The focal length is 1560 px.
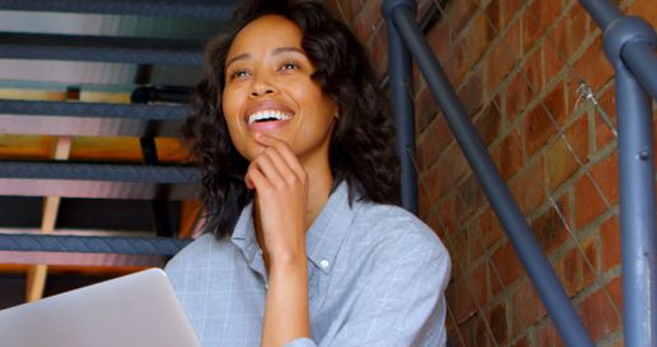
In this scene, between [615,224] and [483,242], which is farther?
[483,242]

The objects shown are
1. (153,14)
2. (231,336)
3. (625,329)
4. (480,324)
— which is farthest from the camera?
(153,14)

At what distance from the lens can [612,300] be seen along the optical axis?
203 centimetres

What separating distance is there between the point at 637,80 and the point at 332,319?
515 millimetres

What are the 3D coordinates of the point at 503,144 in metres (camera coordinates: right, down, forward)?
(0.28, -0.05, 2.53)

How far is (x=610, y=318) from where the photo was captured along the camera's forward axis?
2.04 meters

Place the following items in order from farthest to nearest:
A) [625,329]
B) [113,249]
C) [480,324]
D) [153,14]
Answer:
1. [153,14]
2. [113,249]
3. [480,324]
4. [625,329]

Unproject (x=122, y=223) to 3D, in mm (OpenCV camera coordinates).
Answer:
(-837, 203, 6290)

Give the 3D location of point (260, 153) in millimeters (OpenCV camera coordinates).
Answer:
(-88, -26, 2014)

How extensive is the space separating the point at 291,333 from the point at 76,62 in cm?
199

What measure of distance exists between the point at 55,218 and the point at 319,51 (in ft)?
13.3

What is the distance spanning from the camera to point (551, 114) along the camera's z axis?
2296 mm

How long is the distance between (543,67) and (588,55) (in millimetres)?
198

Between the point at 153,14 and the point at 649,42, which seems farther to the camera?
the point at 153,14

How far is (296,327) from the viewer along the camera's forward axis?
175 cm

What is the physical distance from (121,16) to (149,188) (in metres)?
0.44

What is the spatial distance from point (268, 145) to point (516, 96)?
0.55 metres

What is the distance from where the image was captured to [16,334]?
1.68 metres

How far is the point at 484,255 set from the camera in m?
2.61

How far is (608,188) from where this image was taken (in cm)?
208

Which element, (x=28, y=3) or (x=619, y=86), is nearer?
(x=619, y=86)

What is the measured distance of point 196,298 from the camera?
2.07 m

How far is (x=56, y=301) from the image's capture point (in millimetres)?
1611
